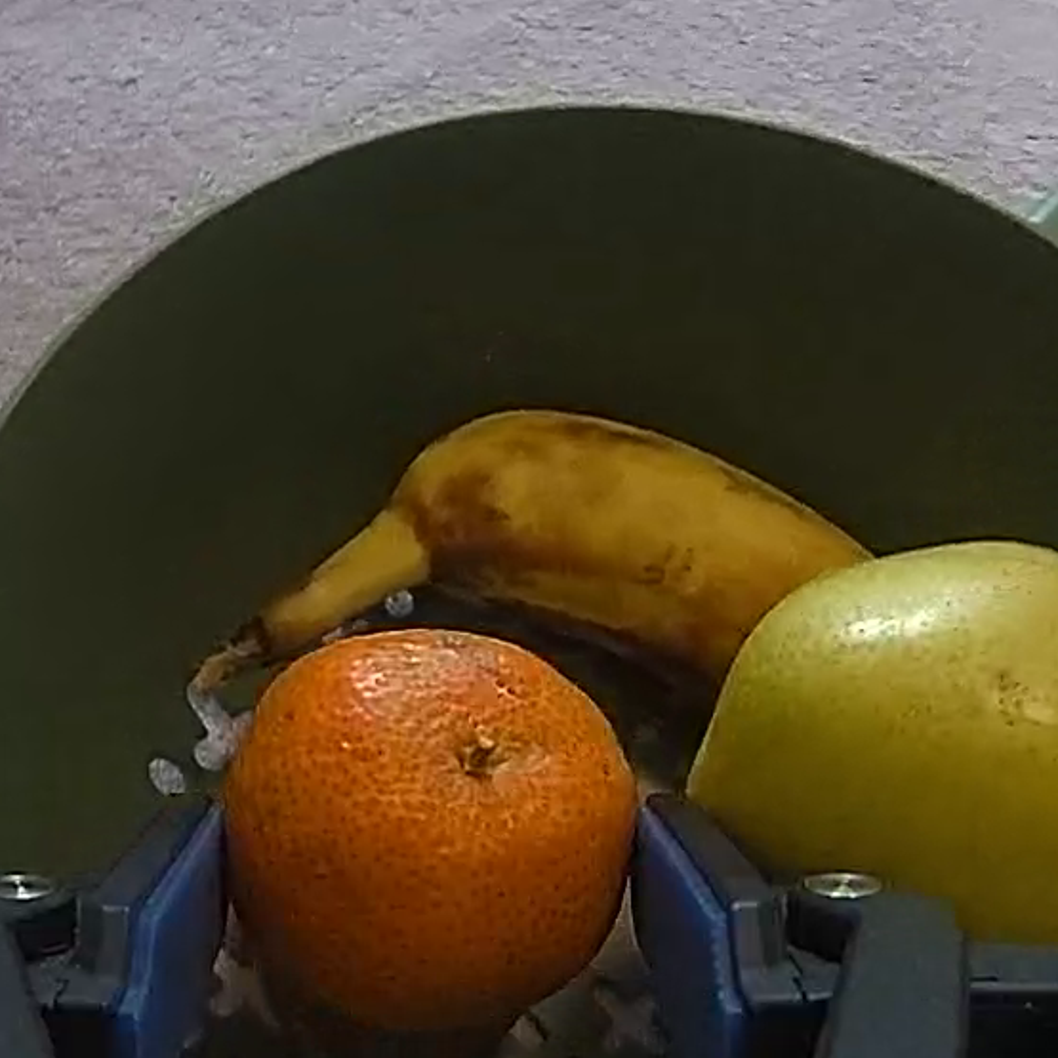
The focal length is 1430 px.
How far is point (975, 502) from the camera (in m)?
0.227
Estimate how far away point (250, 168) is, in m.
0.295
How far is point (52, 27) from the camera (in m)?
0.315
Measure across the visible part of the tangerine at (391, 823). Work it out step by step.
Real size: about 4.4 cm
Edge pixels: (262, 697), (562, 990)
Apparent size = sqrt((562 - 262)^2 + (990 - 697)^2) = 419 px
